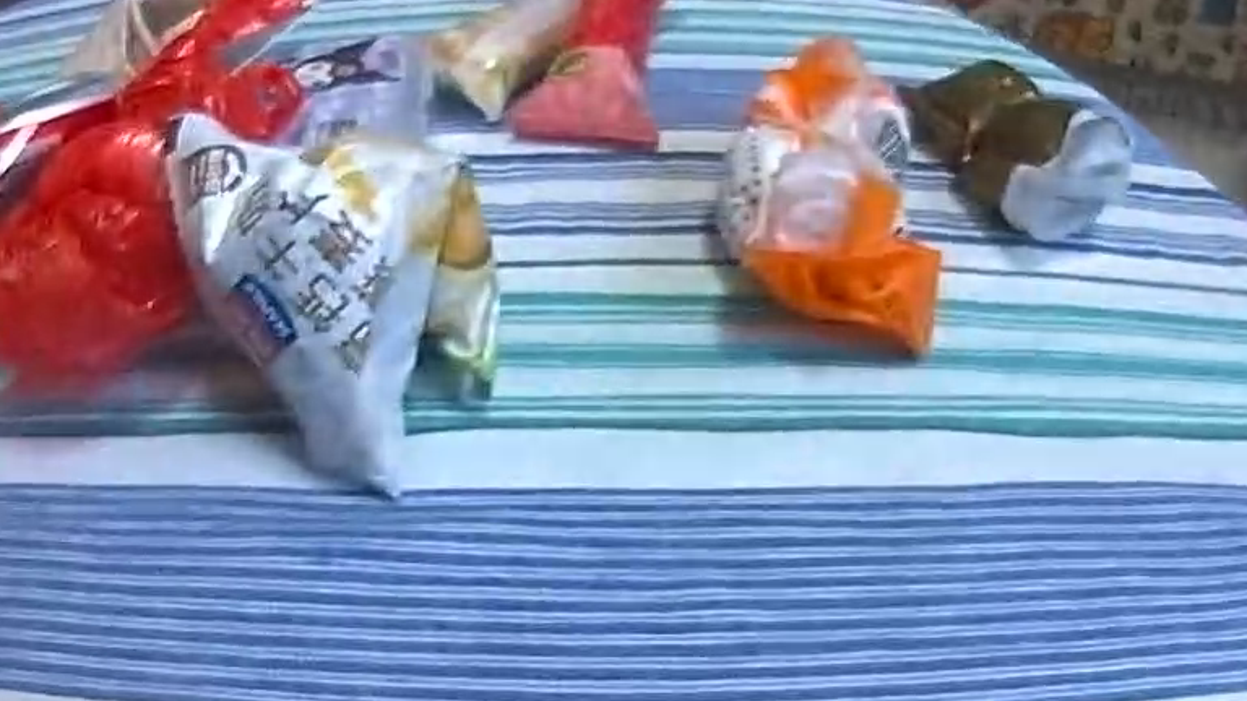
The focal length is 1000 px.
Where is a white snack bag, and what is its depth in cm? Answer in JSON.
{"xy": [340, 284], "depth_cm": 17.1}
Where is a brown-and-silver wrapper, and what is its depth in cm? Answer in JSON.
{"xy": [1030, 146], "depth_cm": 23.3}
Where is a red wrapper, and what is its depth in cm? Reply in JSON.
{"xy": [608, 57], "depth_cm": 27.7}
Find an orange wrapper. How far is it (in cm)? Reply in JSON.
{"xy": [827, 203], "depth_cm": 20.2}
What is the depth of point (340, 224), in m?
0.168
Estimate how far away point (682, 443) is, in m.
0.198
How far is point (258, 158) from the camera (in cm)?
18.2
